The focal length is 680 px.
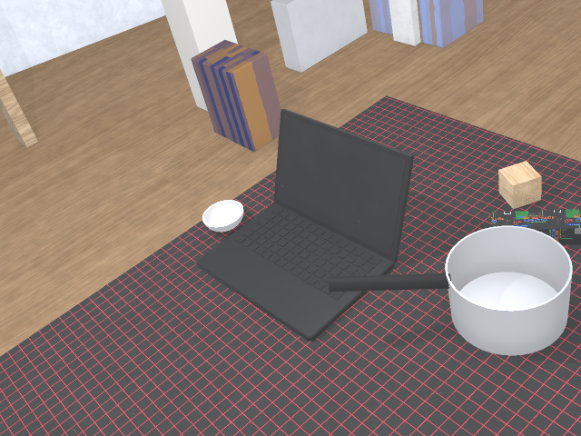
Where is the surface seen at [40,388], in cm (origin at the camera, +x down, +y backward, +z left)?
(27.3, -109.9, 40.1)

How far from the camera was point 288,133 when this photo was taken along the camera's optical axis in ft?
4.117

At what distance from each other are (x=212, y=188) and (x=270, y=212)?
4.408ft

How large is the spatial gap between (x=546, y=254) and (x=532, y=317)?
140 mm

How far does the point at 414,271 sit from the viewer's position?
1.123 m

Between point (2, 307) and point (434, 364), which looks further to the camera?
point (2, 307)

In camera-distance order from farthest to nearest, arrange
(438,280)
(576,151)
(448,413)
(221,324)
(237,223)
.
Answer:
(576,151) > (237,223) > (221,324) > (438,280) > (448,413)

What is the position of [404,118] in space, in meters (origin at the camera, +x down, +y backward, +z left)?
(-0.215, -1.482, -0.247)

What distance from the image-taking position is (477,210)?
1204 millimetres

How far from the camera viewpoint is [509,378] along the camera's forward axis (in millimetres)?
930

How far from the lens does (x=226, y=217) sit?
1.337 meters

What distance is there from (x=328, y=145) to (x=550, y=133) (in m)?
1.526

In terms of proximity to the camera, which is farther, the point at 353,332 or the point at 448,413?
the point at 353,332

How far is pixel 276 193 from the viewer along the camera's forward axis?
1.318 metres

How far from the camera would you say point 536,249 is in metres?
1.017

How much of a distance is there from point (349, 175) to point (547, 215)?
0.327 metres

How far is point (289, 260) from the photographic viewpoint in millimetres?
1189
